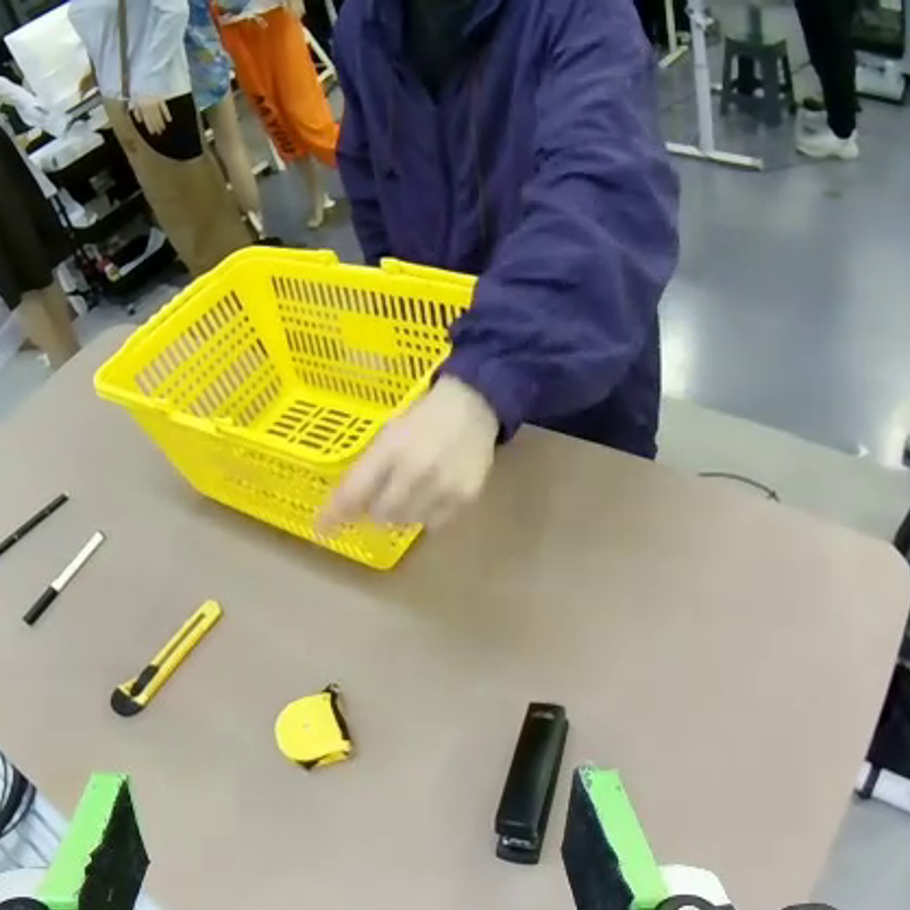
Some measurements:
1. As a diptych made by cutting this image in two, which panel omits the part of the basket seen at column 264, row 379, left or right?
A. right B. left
A.
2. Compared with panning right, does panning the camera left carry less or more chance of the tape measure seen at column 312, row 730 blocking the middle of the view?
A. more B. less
A.
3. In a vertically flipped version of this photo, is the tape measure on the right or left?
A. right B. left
B.
